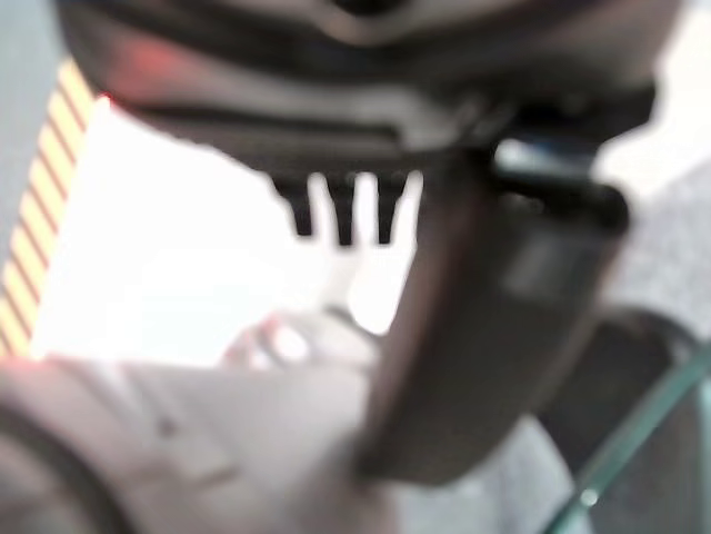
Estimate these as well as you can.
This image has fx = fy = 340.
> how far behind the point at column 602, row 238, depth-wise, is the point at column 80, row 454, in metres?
about 0.059 m
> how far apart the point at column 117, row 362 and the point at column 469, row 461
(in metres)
about 0.144 m
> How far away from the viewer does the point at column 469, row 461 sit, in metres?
about 0.091 m
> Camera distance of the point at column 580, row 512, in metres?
about 0.185 m
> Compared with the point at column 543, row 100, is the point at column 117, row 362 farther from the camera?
yes
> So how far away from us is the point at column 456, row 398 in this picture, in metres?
about 0.073 m
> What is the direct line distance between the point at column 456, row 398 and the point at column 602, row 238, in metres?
about 0.045 m
